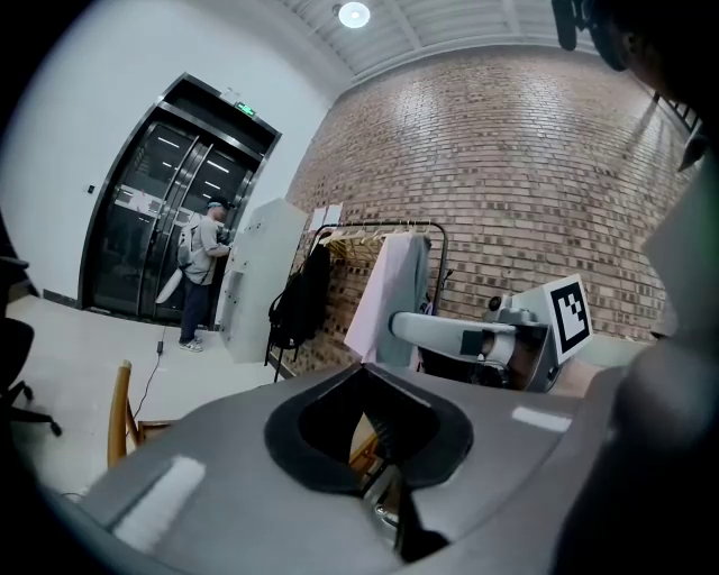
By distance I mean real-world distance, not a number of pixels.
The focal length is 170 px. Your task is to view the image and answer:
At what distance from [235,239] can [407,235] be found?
5.671 feet

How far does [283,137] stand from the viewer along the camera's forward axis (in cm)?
217.4

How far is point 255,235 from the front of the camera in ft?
5.657

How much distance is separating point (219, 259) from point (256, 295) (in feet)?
3.633

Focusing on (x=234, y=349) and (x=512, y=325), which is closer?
(x=512, y=325)

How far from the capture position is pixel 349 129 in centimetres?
192.3

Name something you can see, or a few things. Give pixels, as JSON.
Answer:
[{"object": "brick wall", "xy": [506, 157]}]

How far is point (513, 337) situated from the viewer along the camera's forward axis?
0.344ft

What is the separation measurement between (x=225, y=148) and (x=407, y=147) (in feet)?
8.235

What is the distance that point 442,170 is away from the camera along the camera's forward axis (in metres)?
1.065

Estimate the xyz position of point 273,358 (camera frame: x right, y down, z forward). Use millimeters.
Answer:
(-996, 864, 1743)

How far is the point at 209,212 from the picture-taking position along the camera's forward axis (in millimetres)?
1372

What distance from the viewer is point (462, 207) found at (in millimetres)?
949

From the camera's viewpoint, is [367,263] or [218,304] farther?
[218,304]

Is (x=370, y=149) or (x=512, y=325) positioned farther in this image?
(x=370, y=149)

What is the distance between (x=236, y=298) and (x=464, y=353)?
2.161 m

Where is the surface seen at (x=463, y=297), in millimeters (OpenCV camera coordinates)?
(582, 72, 866)

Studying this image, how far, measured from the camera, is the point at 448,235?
0.974 metres
